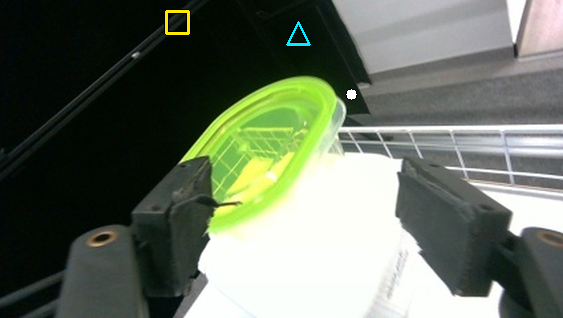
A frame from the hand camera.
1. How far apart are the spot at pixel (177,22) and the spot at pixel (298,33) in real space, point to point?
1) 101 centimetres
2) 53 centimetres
2) 53 centimetres
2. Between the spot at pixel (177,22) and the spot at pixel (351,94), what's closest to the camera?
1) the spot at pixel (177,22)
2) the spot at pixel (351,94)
1) the spot at pixel (177,22)
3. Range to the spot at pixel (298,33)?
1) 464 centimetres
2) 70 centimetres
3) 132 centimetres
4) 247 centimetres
3) 132 centimetres
